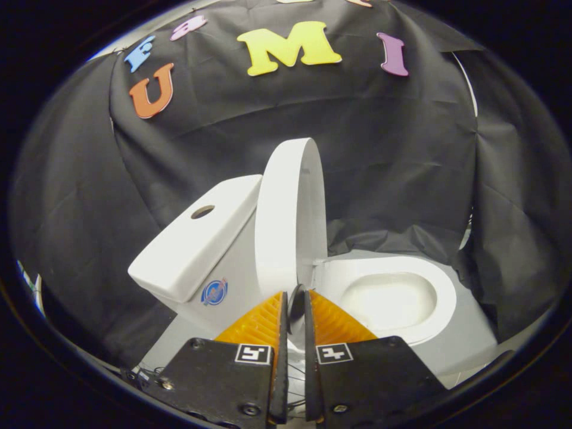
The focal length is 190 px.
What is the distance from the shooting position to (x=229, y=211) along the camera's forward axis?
327 millimetres

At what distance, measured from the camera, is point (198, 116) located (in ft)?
2.47

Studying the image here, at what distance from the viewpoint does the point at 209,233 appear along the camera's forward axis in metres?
0.27

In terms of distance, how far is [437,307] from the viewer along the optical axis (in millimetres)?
307

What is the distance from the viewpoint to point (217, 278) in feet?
0.85

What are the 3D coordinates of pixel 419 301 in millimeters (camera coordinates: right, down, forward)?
(394, 298, 409)

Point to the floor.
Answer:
(466, 339)

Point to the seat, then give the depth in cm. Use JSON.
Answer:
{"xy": [388, 298], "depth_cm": 47.5}

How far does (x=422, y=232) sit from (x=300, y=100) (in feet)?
3.57

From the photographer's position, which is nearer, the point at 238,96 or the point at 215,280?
the point at 215,280

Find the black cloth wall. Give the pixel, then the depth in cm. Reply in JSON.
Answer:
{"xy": [399, 179], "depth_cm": 88.7}

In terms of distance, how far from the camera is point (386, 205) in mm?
997

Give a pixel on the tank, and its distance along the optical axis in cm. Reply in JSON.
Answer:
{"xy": [197, 250], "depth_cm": 24.1}

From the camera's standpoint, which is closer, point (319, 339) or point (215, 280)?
point (319, 339)

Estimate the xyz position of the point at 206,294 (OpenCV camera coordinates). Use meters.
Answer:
(-0.113, 0.127, 0.230)

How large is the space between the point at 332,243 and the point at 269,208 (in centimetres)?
114.7

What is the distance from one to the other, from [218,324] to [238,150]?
0.85 meters

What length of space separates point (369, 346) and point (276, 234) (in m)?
0.11

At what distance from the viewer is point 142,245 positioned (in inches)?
40.16

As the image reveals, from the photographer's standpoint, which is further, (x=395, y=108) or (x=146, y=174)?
(x=146, y=174)

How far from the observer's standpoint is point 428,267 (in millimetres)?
432
